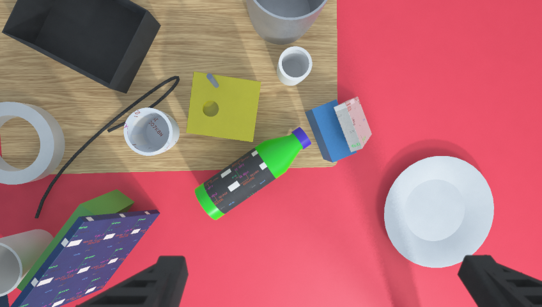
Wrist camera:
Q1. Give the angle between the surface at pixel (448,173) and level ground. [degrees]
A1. 21

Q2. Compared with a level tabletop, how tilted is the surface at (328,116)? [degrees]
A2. 0

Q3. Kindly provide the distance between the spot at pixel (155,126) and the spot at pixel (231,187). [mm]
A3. 146

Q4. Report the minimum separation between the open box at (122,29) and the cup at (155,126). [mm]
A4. 44

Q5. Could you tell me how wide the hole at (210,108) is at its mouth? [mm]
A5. 21

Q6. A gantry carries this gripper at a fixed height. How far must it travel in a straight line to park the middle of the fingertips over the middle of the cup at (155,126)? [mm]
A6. 161

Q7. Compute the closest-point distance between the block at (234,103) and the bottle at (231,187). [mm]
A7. 8

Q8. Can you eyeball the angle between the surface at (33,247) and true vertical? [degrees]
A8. 8

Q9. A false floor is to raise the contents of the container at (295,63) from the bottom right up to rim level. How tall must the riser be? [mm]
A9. 51

